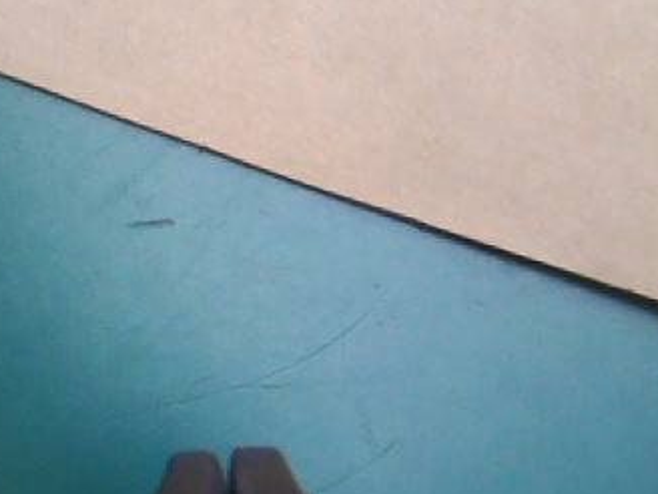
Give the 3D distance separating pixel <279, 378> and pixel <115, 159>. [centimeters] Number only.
5.5

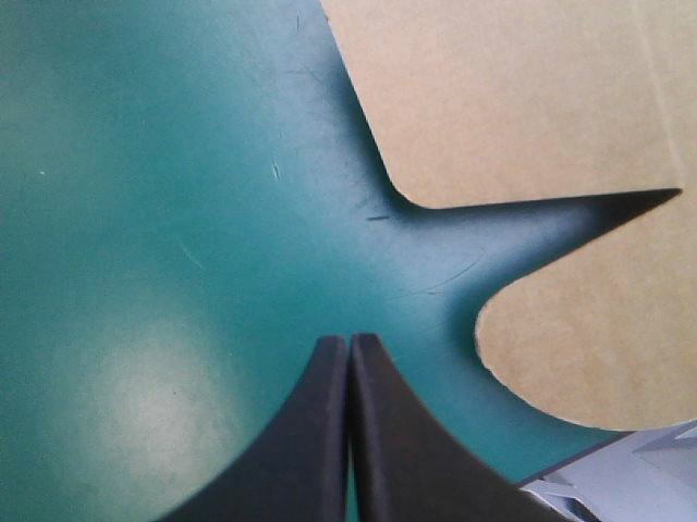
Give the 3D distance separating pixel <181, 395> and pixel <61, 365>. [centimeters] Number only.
5.3

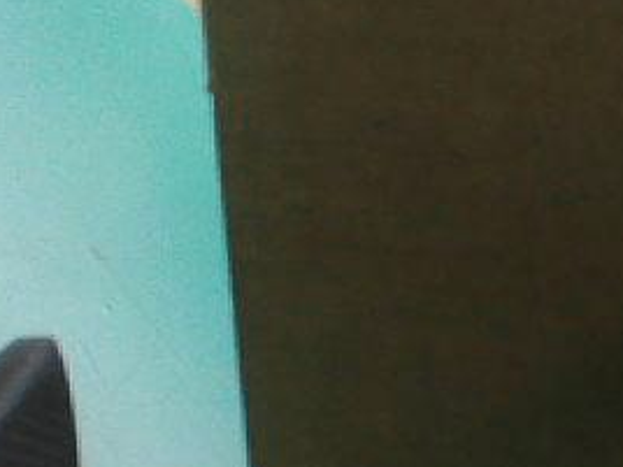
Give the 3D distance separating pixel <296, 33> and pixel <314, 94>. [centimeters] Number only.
0.6

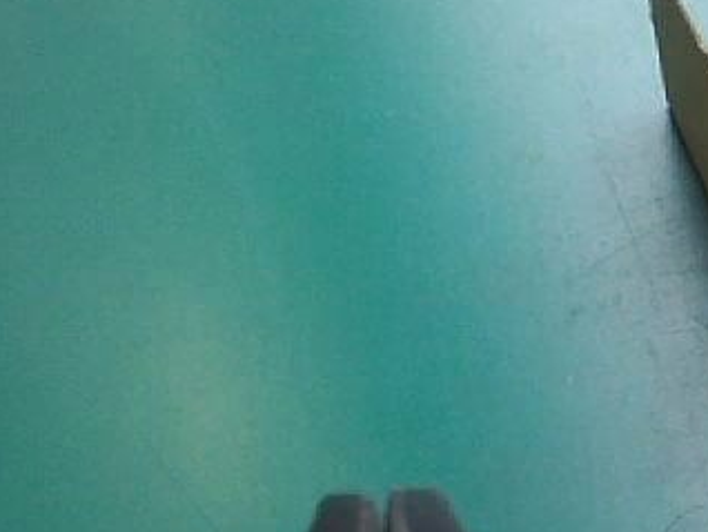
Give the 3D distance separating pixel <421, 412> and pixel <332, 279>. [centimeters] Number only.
7.6

